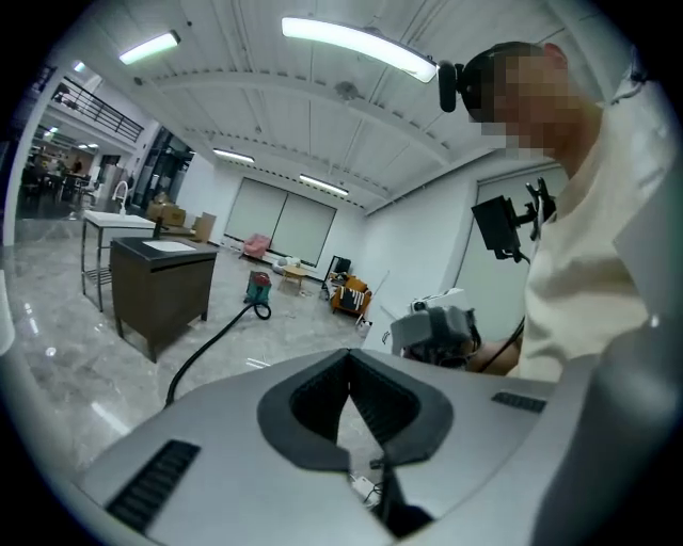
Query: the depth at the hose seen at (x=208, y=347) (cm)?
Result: Roughly 104.0 centimeters.
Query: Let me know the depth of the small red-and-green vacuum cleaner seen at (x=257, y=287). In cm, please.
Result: Roughly 212.1 centimeters.
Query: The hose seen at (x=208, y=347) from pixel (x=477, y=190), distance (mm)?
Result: Roughly 3210 millimeters.
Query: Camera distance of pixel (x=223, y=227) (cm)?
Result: Roughly 456.5 centimeters.
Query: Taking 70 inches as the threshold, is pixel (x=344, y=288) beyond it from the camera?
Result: Yes.
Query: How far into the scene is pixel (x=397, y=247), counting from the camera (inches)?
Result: Roughly 108.3 inches.
